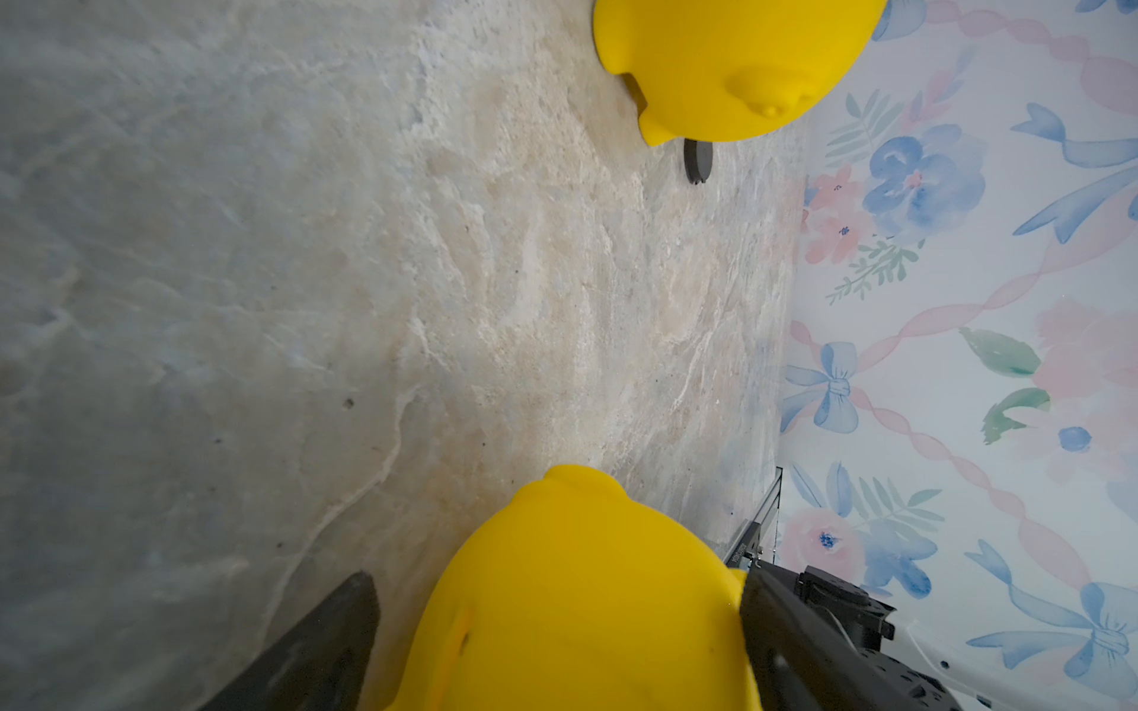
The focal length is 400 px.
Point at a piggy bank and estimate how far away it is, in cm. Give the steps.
Position in the image: (732, 65)
Opposite edges: (610, 72), (846, 72)
Size in the image = 846 - 610 = 236 px
True size ~ 9.2 cm
Distance = focal length * true size / size in the image = 400 * 9.2 / 236 = 15.6 cm
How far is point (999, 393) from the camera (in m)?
0.543
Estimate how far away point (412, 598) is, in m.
0.124
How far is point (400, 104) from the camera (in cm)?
10.6
